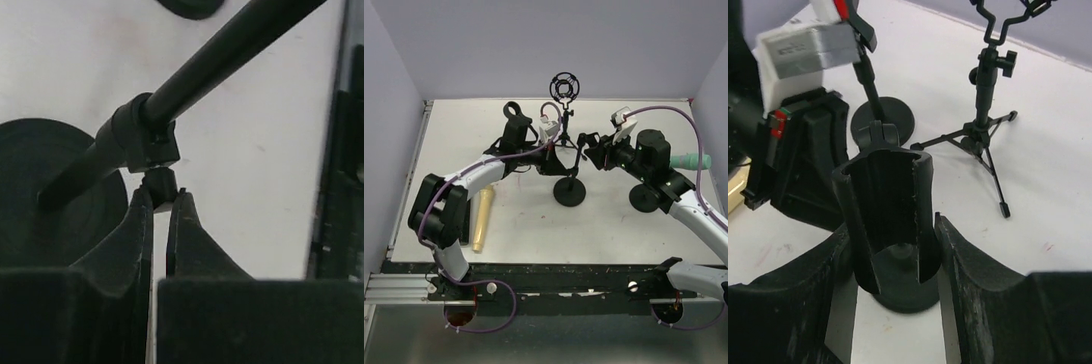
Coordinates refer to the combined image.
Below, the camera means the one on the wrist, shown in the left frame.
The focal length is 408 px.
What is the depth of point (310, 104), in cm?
46.8
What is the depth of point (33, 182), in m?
0.26
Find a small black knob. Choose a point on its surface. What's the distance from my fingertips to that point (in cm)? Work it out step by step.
Where the fingertips would meet: at (167, 202), depth ~ 14.9 cm
Small black knob: at (160, 181), depth ~ 14.3 cm
Ahead = object depth - fingertip depth = 14.3 - 14.9 = -0.6 cm
Right of the fingertips ~ -0.2 cm
Down from the fingertips ~ -0.8 cm
Total distance = sqrt(ahead**2 + right**2 + down**2) = sqrt((-0.6)**2 + (-0.2)**2 + (-0.8)**2) = 1.0 cm
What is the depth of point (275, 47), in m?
0.46
